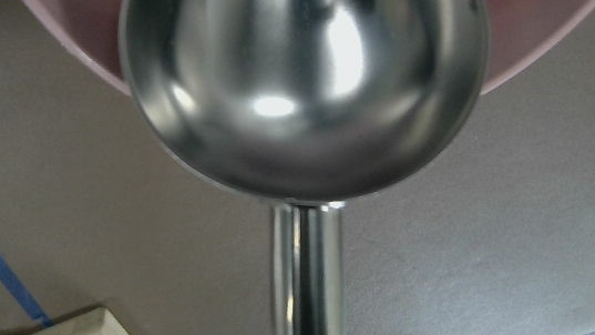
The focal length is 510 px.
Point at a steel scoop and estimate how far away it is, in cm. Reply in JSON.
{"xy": [305, 34], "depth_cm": 13.8}
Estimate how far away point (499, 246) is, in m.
0.350
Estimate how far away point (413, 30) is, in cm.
14.0
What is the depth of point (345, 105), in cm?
13.3
